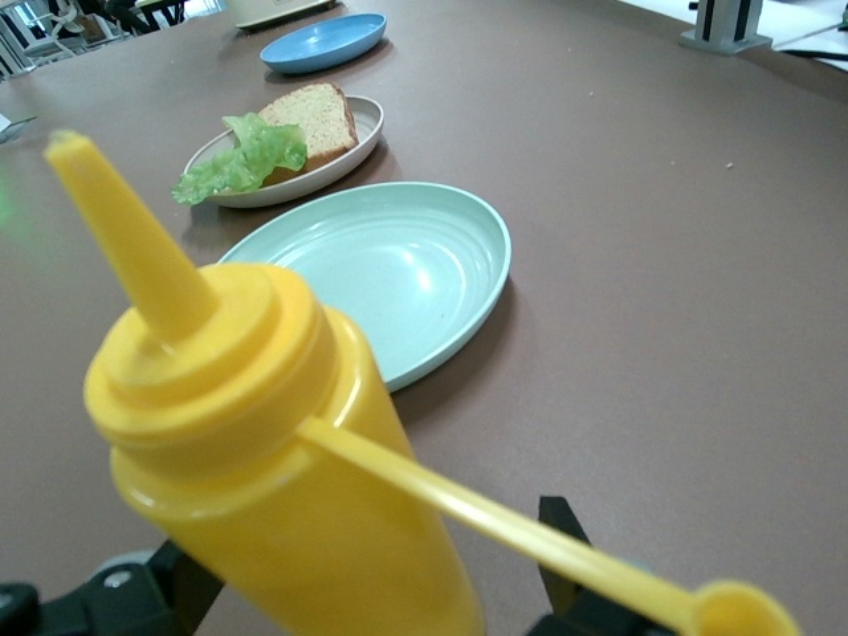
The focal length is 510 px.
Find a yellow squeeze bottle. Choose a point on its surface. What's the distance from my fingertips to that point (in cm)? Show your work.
Where the fingertips would meet: at (393, 507), depth ≈ 16.4 cm
Yellow squeeze bottle: at (228, 357), depth ≈ 7.1 cm
Ahead = object depth - fingertip depth = 7.1 - 16.4 = -9.3 cm
Right of the fingertips ≈ -1.7 cm
Down from the fingertips ≈ -5.5 cm
Distance = √(ahead² + right² + down²) = √((-9.3)² + (-1.7)² + (-5.5)²) = 10.9 cm
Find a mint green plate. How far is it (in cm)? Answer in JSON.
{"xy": [411, 257], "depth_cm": 33.7}
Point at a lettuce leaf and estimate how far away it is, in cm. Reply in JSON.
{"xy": [240, 168], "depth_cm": 42.8}
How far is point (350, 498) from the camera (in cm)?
8.3
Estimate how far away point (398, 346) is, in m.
0.277
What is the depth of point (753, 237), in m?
0.288
